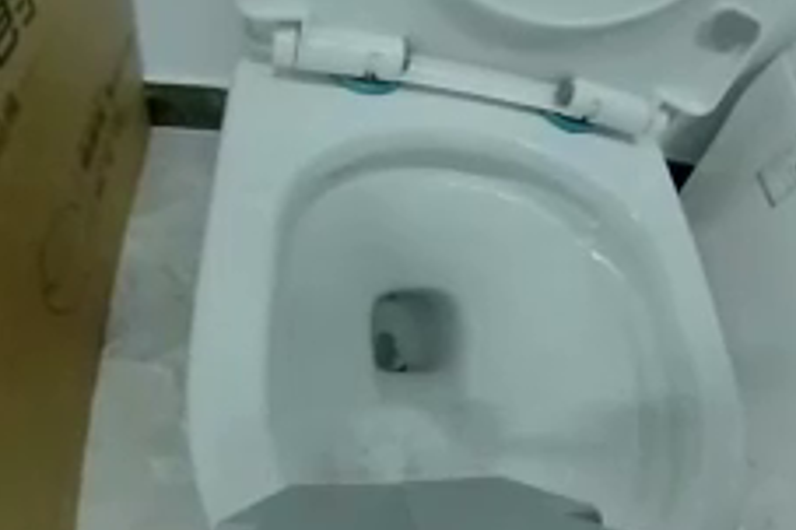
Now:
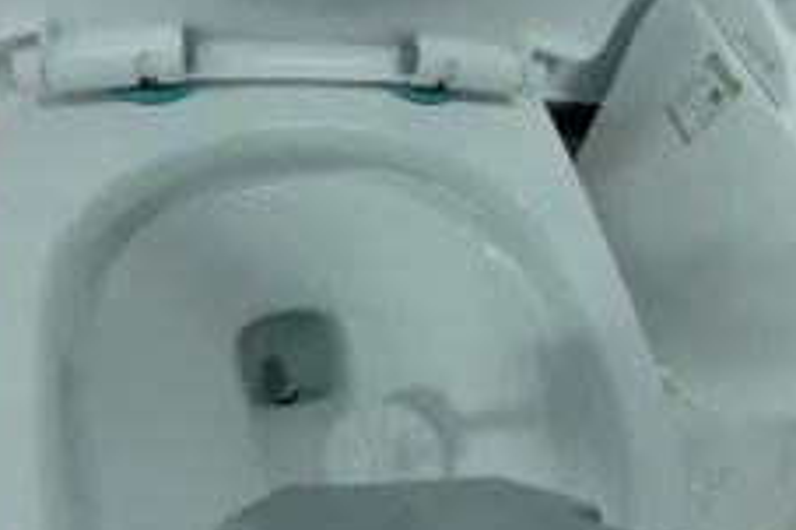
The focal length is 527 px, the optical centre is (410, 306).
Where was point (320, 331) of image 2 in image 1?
[440, 312]
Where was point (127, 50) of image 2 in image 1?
[362, 48]
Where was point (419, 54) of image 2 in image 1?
[573, 91]
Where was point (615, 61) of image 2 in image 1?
[719, 123]
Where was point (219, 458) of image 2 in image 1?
[343, 407]
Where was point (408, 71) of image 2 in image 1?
[562, 104]
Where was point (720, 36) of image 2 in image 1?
out of view
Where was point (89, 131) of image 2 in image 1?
[312, 105]
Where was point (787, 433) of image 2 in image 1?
out of view
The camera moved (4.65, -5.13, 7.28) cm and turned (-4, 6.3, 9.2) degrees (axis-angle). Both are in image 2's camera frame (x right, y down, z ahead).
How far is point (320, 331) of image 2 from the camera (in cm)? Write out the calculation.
Same point in image 1: (440, 312)
Lens distortion: small
Corrected for the turn = (440, 312) rotated by (4, -6.3, -9.2) degrees = (380, 275)
Disparity in x = 380 - 320 = 60 px
Pixels from centre = 380 - 410 = -30 px
Depth = (focal length * move right - pixels from centre * move ahead) / disparity = (527 * 4.65 - (-30) * 7.28) / 60 = (2450.55 - (-218.4)) / 60 = 2668.95 / 60 = 44.5 cm
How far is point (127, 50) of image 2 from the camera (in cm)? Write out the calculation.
Same point in image 1: (362, 48)
Lens distortion: too large to triangulate
Depth ~ 23.1 cm
